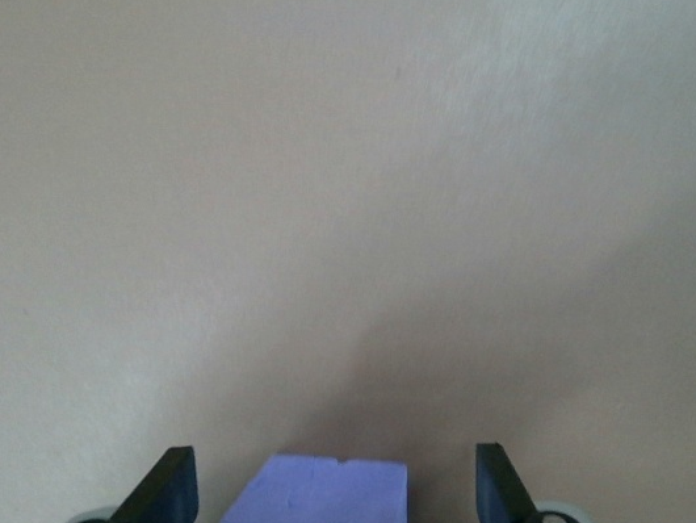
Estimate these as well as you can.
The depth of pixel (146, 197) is 9.2 inches.
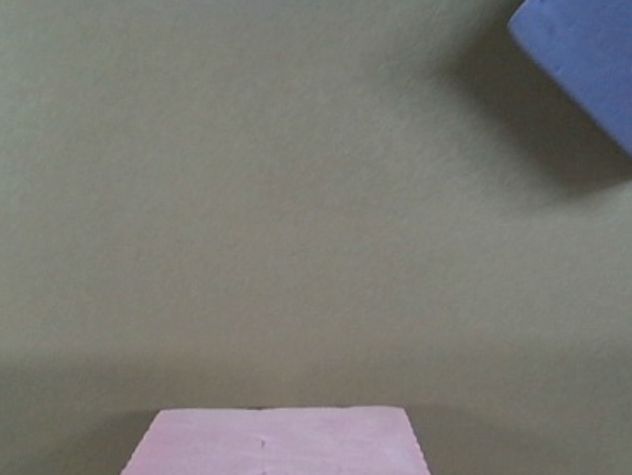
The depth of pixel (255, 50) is 7.5 inches.
